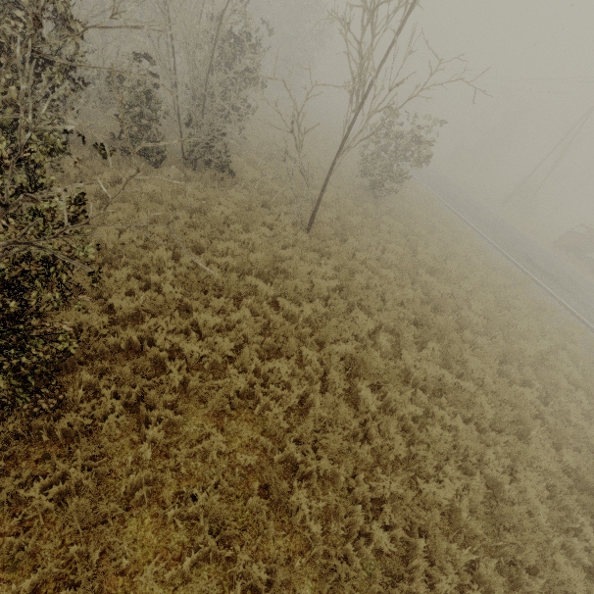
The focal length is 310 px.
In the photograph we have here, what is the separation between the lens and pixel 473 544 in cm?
516

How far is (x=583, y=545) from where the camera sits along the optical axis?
18.0 feet

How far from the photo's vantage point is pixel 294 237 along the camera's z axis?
11.2 metres

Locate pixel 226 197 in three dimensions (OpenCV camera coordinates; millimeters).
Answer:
(-2549, -3614, 11477)

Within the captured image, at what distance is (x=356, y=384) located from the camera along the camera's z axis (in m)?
6.72

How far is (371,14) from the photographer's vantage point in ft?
26.8

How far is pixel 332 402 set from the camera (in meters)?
6.25

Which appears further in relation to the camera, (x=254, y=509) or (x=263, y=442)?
(x=263, y=442)

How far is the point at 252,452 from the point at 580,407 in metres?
9.37

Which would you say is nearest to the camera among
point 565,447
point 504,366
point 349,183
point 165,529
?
point 165,529

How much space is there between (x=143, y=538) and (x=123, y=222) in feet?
23.4

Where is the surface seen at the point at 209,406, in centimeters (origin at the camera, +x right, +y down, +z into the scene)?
(-155, 193, 550)

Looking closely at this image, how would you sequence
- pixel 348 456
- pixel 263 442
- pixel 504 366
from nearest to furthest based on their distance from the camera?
pixel 263 442, pixel 348 456, pixel 504 366

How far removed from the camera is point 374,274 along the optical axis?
11.0m

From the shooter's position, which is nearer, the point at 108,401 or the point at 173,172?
the point at 108,401

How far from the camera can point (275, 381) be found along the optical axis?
6.24 m

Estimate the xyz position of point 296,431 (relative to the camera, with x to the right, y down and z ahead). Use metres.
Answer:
(-0.01, 2.46, 5.68)

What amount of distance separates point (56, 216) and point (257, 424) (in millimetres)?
4240

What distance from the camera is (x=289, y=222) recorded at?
1177 centimetres

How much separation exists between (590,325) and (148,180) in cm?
1929

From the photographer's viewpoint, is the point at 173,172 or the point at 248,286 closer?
the point at 248,286

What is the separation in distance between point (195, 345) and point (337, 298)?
462 cm

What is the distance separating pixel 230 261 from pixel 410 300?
18.9 ft
